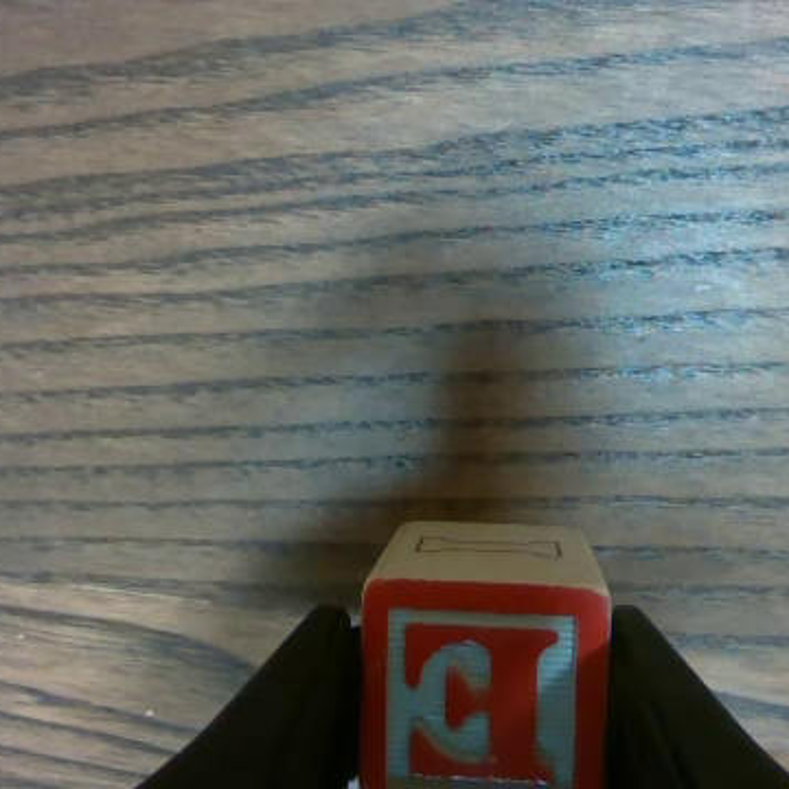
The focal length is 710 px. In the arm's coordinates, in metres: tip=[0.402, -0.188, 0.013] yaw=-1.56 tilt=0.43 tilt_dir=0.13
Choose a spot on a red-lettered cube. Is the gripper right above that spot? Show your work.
Red-lettered cube: pixel (485, 656)
Where the gripper would land: (453, 648)
Gap right in the image ≈ 0.005 m
Gap up in the image ≈ 0.006 m
Image right, in the arm's axes = (cos(yaw), sin(yaw)) = (cos(-1.56), sin(-1.56)) = (0.011, -1.000)
Image up, in the arm's axes = (-sin(yaw), cos(yaw)) = (1.000, 0.011)
Move = gap right × image right + gap up × image up = 0.005 × (0.011, -1.000) + 0.006 × (1.000, 0.011) = (0.006, -0.005) m
Goal = tip + move = (0.402, -0.188) + (0.006, -0.005) = (0.408, -0.193) m
Distance to move = √(0.006² + (-0.005)²) = 0.008 m
Lined up (within 0.02 m)? 0.008 < 0.02, so yes
